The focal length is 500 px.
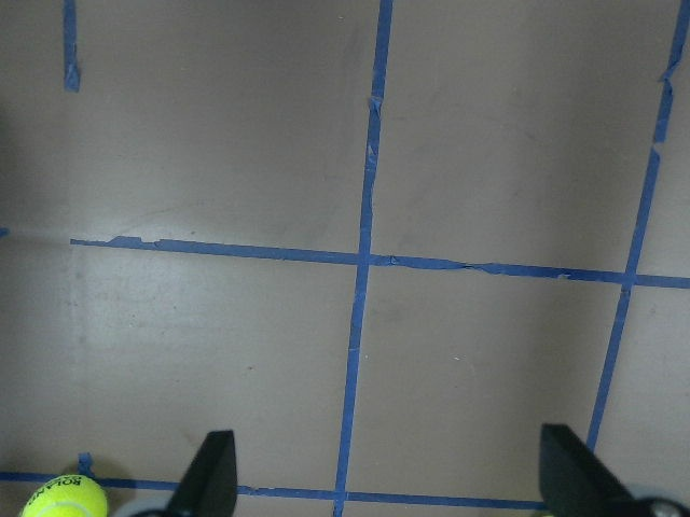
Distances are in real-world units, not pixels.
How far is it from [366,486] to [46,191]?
1.297 ft

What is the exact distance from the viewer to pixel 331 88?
1.316ft

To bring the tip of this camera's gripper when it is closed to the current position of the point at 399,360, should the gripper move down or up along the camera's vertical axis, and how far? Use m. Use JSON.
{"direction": "down", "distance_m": 0.037}

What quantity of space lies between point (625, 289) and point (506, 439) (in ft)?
0.593

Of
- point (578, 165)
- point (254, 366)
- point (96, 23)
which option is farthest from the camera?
point (254, 366)

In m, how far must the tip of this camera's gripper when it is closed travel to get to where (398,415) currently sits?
0.327

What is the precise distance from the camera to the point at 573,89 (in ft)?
1.334

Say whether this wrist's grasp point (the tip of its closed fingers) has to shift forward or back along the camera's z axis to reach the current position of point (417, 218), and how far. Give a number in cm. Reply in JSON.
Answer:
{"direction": "forward", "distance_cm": 26.8}

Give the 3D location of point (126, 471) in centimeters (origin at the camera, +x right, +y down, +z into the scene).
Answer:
(-21.6, 20.8, 47.7)

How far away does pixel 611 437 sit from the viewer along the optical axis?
48.4cm

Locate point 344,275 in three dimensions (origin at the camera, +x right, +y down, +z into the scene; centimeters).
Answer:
(-0.6, 1.8, 43.8)

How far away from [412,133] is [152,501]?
1.401ft

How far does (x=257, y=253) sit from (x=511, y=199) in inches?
8.79

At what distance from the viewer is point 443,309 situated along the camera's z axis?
1.470 feet

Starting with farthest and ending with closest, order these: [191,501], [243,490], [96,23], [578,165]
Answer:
[243,490], [578,165], [96,23], [191,501]

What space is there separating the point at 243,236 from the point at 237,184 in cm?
4.4

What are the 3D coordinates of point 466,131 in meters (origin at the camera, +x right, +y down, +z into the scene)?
(0.095, -0.102, 0.412)

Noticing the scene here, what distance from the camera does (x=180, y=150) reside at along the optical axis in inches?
16.09

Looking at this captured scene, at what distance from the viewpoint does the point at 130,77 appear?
15.52 inches

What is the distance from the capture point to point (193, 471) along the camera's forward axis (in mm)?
121

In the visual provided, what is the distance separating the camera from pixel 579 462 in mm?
121

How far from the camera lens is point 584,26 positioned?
1.298ft

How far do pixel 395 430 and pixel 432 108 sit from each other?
0.297m

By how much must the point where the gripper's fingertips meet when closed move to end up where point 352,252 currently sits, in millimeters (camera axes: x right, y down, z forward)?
(-10, -62, 274)

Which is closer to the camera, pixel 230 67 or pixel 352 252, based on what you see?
pixel 230 67

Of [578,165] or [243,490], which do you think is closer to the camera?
[578,165]

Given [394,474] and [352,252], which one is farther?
[394,474]
